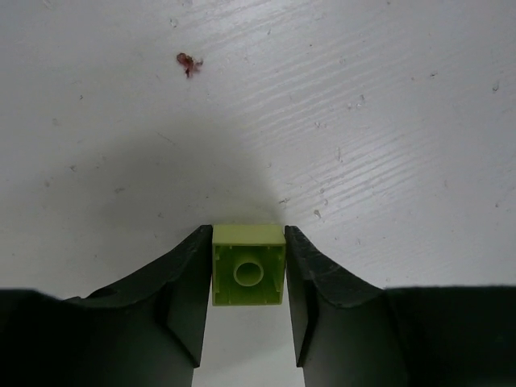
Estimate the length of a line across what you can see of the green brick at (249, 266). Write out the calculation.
Actual span: about 3.5 cm
Edge pixels: (249, 225), (249, 305)
Span in the image = 305 - 225 = 80 px
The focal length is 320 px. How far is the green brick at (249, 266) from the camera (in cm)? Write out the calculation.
Depth = focal length * actual span / span in the image = 320 * 3.5 / 80 = 14.0 cm
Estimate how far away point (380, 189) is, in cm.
15.8
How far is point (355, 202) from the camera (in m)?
0.159
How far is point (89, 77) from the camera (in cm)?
12.3
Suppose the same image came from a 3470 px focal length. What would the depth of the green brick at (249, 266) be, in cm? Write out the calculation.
Depth = focal length * actual span / span in the image = 3470 * 3.5 / 80 = 151.8 cm
